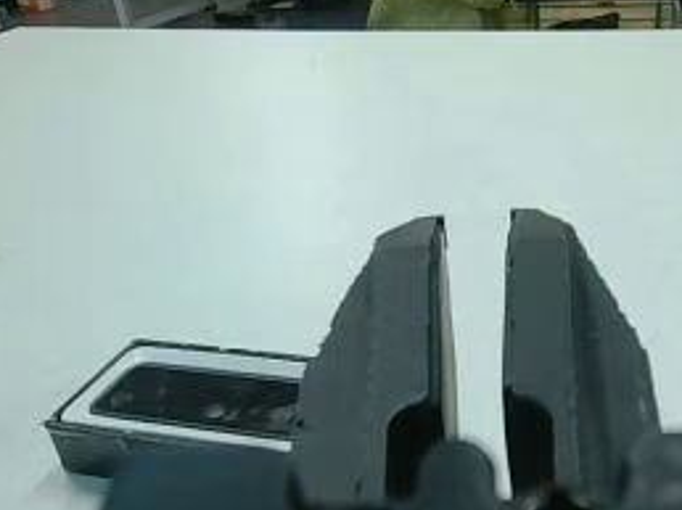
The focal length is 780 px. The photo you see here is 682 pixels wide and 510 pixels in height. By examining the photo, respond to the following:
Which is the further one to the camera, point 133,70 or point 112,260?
point 133,70

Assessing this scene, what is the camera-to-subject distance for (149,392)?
0.914 feet

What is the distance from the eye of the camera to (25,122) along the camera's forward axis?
0.654 metres

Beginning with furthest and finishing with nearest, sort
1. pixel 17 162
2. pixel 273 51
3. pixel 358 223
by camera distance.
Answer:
pixel 273 51 > pixel 17 162 > pixel 358 223

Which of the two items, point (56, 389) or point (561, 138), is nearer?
point (56, 389)

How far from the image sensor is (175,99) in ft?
2.151

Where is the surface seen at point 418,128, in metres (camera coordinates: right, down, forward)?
(0.052, -0.085, 0.524)

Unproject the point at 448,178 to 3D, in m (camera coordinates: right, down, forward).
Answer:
(0.061, -0.044, 0.449)

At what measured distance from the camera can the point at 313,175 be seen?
48.3cm

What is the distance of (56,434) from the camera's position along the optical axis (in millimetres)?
273

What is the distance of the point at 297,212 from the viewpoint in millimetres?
438

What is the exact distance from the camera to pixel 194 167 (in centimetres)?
52.0

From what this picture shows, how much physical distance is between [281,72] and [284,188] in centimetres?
24.4

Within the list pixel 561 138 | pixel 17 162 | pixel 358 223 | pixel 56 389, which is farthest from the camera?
pixel 17 162

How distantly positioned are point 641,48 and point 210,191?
0.369m

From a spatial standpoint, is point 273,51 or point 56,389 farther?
point 273,51

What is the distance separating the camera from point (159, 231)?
443 mm

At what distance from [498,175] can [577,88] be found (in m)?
0.157

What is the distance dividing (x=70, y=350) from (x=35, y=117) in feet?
1.200

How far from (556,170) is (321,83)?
0.872 feet

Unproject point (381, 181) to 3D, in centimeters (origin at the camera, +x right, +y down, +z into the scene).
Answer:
(2.4, -4.3, 45.9)

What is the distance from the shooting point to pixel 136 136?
23.30 inches

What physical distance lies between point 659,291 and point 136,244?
0.267 meters
